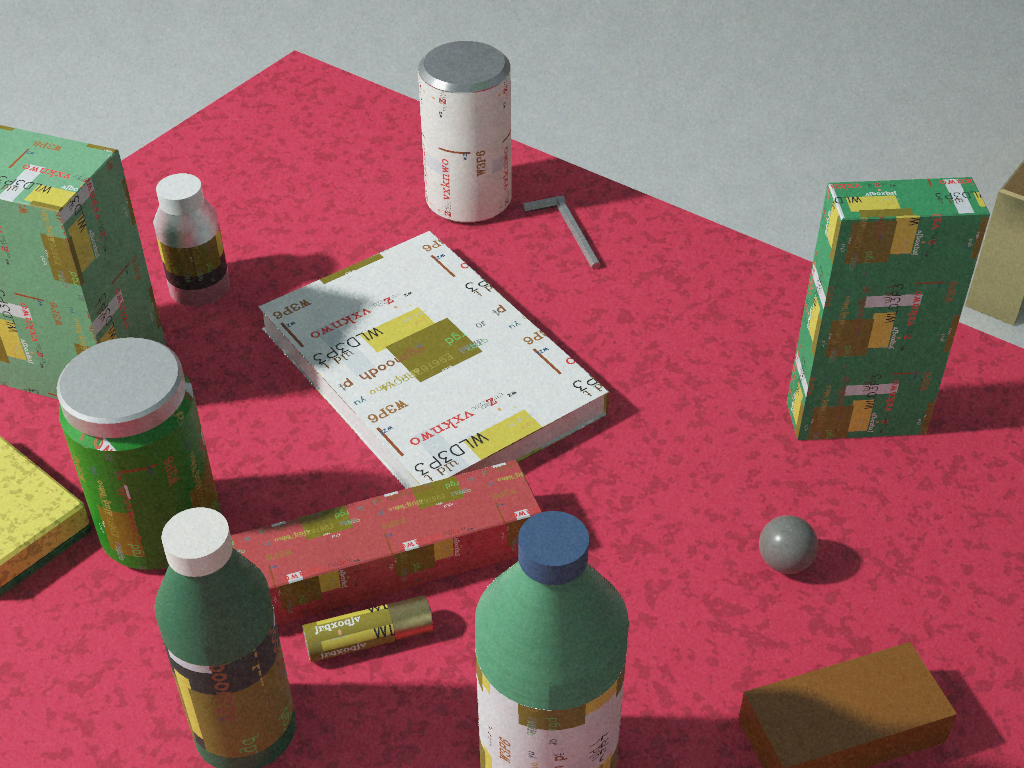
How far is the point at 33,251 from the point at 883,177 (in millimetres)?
1853

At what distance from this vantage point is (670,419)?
907 millimetres

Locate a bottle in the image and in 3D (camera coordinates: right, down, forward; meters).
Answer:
(550,654), at (0.017, 0.117, 0.602)

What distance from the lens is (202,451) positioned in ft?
2.602

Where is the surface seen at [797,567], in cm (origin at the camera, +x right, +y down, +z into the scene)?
(16.4, 10.5, 79.8)

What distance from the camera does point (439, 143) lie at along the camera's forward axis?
1.007 meters

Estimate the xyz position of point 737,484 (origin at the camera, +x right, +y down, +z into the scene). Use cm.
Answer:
(14.0, 6.2, 86.6)

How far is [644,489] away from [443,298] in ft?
0.671

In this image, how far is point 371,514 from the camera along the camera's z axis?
0.804 metres

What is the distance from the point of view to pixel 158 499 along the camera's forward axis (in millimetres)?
775

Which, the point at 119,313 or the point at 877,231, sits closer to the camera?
the point at 877,231

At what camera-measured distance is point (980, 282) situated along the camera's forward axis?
6.946 ft

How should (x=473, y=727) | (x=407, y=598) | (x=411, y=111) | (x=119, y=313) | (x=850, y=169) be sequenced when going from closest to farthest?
(x=473, y=727)
(x=407, y=598)
(x=119, y=313)
(x=411, y=111)
(x=850, y=169)

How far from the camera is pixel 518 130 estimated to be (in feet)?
8.254

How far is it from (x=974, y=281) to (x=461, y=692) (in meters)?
1.581

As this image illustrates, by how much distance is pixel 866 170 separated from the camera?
2.422m

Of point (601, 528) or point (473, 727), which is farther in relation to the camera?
point (601, 528)

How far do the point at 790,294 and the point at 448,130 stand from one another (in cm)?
27.1
